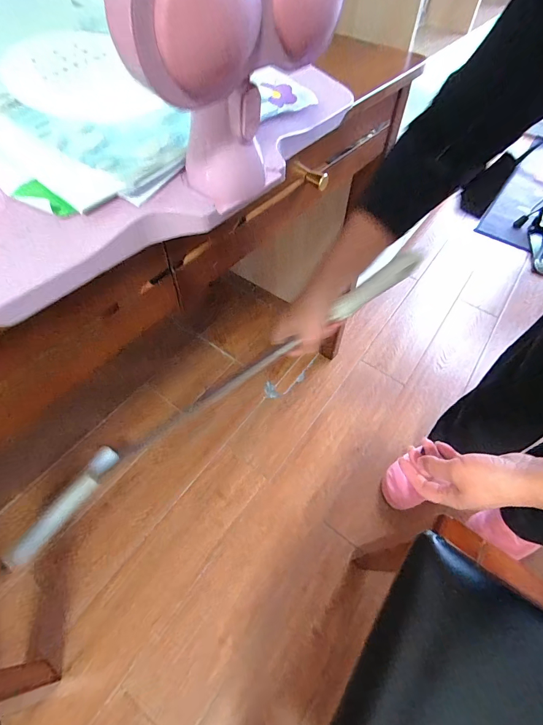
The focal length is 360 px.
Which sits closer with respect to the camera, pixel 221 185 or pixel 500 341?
pixel 221 185

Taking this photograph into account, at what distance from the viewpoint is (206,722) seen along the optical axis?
0.68 m

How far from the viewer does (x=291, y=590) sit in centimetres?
77.2

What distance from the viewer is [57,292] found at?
23.1cm

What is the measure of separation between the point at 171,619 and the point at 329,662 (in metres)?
0.31

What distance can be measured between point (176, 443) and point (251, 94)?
0.85 m

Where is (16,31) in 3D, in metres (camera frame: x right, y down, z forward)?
(-0.222, -0.290, 0.301)

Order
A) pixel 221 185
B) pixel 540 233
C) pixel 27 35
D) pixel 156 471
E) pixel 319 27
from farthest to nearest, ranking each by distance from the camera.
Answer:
pixel 540 233 > pixel 156 471 > pixel 27 35 > pixel 221 185 > pixel 319 27

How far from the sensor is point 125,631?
2.407 ft

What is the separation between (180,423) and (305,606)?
496 millimetres

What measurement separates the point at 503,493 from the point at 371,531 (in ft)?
1.85

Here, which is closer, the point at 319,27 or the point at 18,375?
the point at 319,27

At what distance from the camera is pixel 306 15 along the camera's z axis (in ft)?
0.62

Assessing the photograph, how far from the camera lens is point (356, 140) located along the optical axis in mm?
441

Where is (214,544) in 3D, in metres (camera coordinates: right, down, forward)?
(-0.122, 0.393, 0.815)

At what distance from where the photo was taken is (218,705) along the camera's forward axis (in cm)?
68.7

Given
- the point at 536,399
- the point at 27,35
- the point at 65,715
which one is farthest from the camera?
the point at 65,715

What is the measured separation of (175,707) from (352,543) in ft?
1.41

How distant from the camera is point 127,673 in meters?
0.70

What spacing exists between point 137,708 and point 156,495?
1.159 feet

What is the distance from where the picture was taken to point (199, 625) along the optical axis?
74.4cm

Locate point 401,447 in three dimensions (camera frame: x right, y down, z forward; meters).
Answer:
(0.335, 0.215, 0.920)
